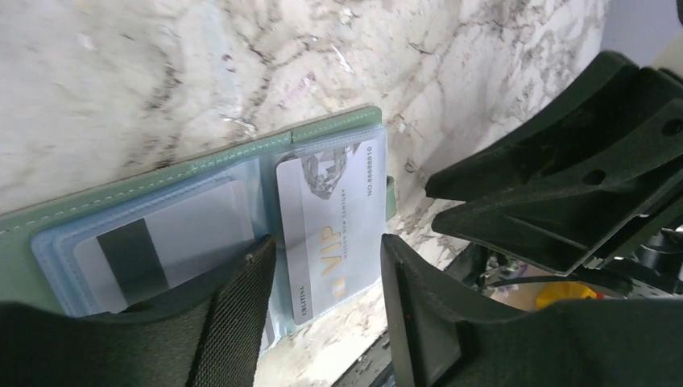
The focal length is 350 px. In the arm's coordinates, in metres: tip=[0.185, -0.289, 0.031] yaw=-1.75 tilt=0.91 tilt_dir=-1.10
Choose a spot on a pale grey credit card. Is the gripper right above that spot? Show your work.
Pale grey credit card: pixel (330, 181)
Spot straight below the gripper: (308, 231)
Error right in the image ~ 0.012 m
Error up in the image ~ 0.023 m
Image right, in the arm's axes = (cos(yaw), sin(yaw)) = (cos(-1.75), sin(-1.75)) = (-0.178, -0.984)
Image up, in the arm's axes = (-sin(yaw), cos(yaw)) = (0.984, -0.178)
Move = error right * image right + error up * image up = 0.012 * (-0.178, -0.984) + 0.023 * (0.984, -0.178) = (0.020, -0.016) m
Goal = tip + move = (0.185, -0.289) + (0.020, -0.016) = (0.205, -0.305) m
Distance to move = sqrt(0.020**2 + (-0.016)**2) = 0.026 m
Lined up (within 0.02 m)? 0.026 >= 0.02, so no
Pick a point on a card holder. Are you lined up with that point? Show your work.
Card holder: pixel (53, 229)
Spot straight below the gripper: (308, 231)
Error right in the image ~ -0.084 m
Error up in the image ~ 0.028 m
Image right, in the arm's axes = (cos(yaw), sin(yaw)) = (cos(-1.75), sin(-1.75)) = (-0.178, -0.984)
Image up, in the arm's axes = (-sin(yaw), cos(yaw)) = (0.984, -0.178)
Move = error right * image right + error up * image up = -0.084 * (-0.178, -0.984) + 0.028 * (0.984, -0.178) = (0.043, 0.078) m
Goal = tip + move = (0.185, -0.289) + (0.043, 0.078) = (0.228, -0.211) m
Distance to move = sqrt(0.043**2 + 0.078**2) = 0.089 m
Lined up (within 0.02 m)? 0.089 >= 0.02, so no
